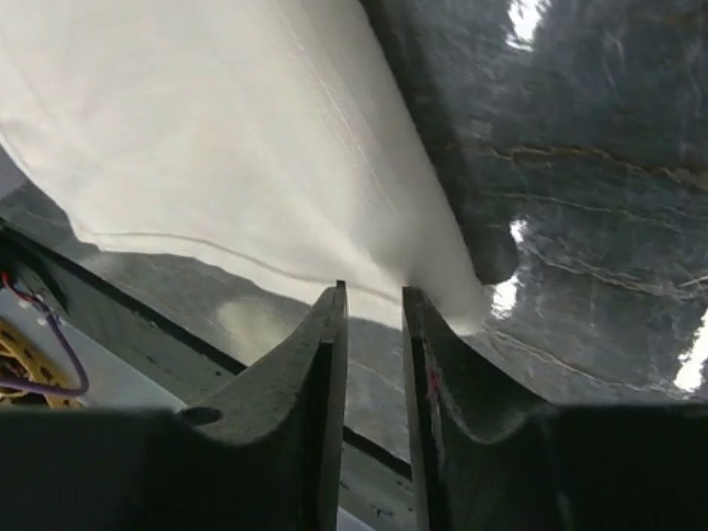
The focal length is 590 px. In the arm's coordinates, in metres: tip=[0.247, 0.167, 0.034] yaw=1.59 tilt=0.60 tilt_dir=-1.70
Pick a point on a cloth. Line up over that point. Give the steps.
Cloth: at (148, 21)
Spot straight below the gripper: (403, 269)
Offset right in the picture: about -0.084 m
Offset up in the picture: about 0.047 m
Picture right, in the arm's axes = (cos(yaw), sin(yaw)) = (cos(1.59), sin(1.59)) = (-0.019, 1.000)
Picture up, in the arm's axes = (-sin(yaw), cos(yaw)) = (-1.000, -0.019)
Move = offset right * picture right + offset up * picture up = -0.084 * (-0.019, 1.000) + 0.047 * (-1.000, -0.019) = (-0.045, -0.085) m
Goal = tip + move = (0.247, 0.167) + (-0.045, -0.085) = (0.202, 0.082) m
Distance to move = sqrt((-0.045)^2 + (-0.085)^2) = 0.096 m
Lined up before the move (within 0.02 m)? 0.096 >= 0.02, so no
